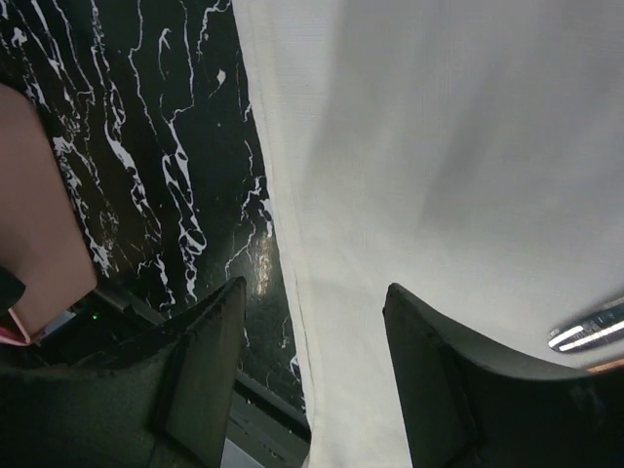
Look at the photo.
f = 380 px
From the camera's viewpoint, the closer of the spot at pixel <210, 256> and the spot at pixel <217, 452> is the spot at pixel <217, 452>.
The actual distance between the spot at pixel <266, 279> and the spot at pixel <217, 452> is close to 14.7 cm.
As the crow flies, the spot at pixel <210, 256> to the spot at pixel <384, 224> is 14.7 cm.
Between the spot at pixel <384, 224> and the spot at pixel <266, 279>, the nearer to the camera turns out to be the spot at pixel <384, 224>.
